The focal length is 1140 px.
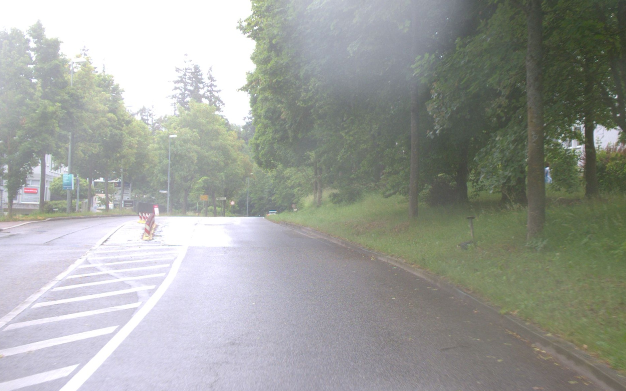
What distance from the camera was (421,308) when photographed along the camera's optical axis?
43.1ft

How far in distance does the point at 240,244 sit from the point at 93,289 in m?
11.6

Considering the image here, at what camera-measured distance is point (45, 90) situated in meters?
55.9

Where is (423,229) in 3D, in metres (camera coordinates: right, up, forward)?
(2.51, -0.76, 25.92)

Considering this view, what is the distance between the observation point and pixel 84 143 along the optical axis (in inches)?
2589

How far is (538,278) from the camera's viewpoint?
14.2m

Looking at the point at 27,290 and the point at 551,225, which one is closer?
the point at 27,290

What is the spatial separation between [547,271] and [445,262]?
284 cm

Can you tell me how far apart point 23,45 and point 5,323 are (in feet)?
156

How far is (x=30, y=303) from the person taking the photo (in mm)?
13274

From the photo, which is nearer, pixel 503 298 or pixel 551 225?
pixel 503 298

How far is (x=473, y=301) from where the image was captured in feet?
45.1

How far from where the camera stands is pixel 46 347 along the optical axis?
9666 mm

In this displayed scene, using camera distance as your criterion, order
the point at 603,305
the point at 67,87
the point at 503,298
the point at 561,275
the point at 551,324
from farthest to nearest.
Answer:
1. the point at 67,87
2. the point at 561,275
3. the point at 503,298
4. the point at 603,305
5. the point at 551,324

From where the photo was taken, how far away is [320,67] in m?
27.7

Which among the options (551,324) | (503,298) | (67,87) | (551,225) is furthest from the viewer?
(67,87)

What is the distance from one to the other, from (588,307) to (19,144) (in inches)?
1598

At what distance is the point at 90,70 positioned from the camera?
64675mm

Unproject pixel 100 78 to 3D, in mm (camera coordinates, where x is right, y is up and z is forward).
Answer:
(-12107, 6660, 65274)

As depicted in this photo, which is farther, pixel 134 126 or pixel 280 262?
pixel 134 126

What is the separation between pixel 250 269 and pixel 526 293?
22.0 ft

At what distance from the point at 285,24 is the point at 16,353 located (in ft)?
64.7

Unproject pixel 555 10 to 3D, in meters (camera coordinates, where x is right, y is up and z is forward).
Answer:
(4.67, 3.54, 22.05)
